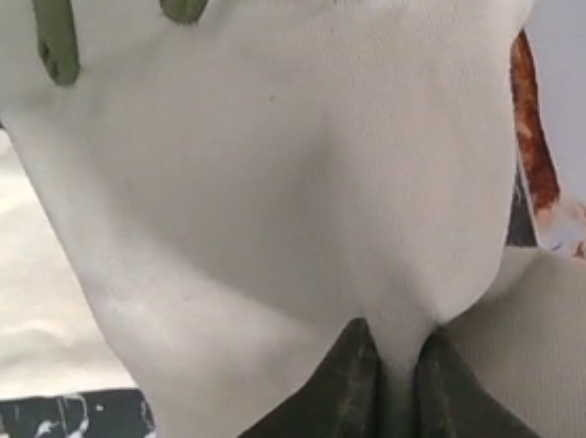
The surface at x=323, y=340 sits fifteen centimetres from the camera.
From where the picture was taken, the surface at x=230, y=30 is about fourteen centimetres away.
Between the surface at x=338, y=401 and the surface at x=112, y=125, the one more in the foreground is the surface at x=338, y=401.
The scene depth at the surface at x=369, y=371 is twelve centimetres.
distance from the surface at x=369, y=371 to the surface at x=338, y=401 is roughly two centimetres
